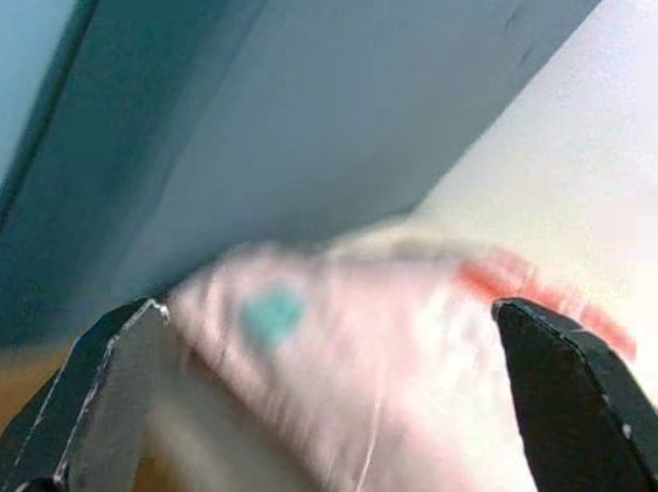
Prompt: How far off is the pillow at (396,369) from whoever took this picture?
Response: approx. 0.380 m

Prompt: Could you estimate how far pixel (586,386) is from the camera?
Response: approx. 0.082 m

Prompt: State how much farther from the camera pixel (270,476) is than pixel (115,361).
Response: approx. 0.267 m

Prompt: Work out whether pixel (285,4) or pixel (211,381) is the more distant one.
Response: pixel (211,381)

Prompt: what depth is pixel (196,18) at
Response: approx. 0.270 m

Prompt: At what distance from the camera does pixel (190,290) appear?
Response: approx. 0.388 m

